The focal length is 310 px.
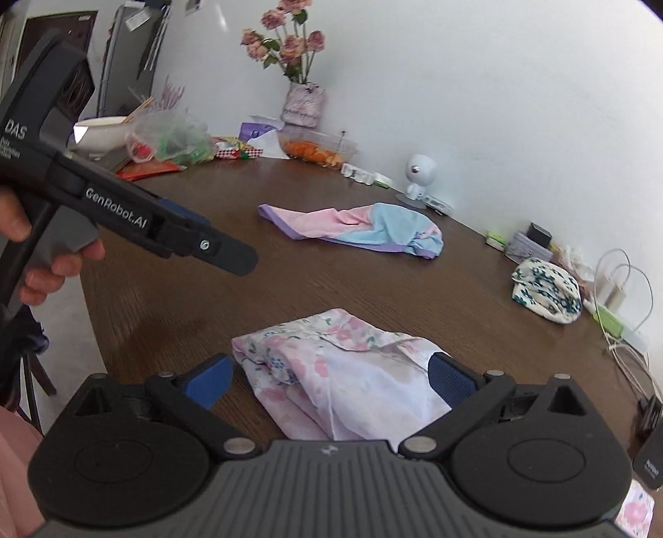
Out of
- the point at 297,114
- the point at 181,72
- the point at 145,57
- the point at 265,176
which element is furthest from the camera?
the point at 145,57

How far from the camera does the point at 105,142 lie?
517mm

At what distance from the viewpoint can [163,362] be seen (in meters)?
0.20

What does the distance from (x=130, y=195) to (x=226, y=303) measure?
166 mm

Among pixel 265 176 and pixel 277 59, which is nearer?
pixel 265 176

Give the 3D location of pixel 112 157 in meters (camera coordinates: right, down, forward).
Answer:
(-0.459, -0.258, 0.490)

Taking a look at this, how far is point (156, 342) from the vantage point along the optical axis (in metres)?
0.21

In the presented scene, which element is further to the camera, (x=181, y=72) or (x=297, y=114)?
(x=181, y=72)

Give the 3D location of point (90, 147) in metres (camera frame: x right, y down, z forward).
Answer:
(-0.564, -0.313, 0.506)

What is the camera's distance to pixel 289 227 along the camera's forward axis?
0.41m

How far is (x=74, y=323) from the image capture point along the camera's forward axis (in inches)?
36.01

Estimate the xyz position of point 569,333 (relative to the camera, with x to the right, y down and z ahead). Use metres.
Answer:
(0.399, 0.089, 0.400)

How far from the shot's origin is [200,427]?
6.2 centimetres

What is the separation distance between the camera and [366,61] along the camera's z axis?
0.82 m

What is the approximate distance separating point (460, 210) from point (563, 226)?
0.930ft

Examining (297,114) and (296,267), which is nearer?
(296,267)

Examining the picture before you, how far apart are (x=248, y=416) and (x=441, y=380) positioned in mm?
129

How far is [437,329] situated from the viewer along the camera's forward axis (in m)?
0.32

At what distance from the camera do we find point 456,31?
1.959ft

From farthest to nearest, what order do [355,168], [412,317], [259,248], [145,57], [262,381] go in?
[145,57]
[355,168]
[259,248]
[412,317]
[262,381]

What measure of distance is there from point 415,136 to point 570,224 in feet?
1.60

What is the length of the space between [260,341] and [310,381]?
46 millimetres

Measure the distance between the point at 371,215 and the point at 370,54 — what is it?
2.289 feet
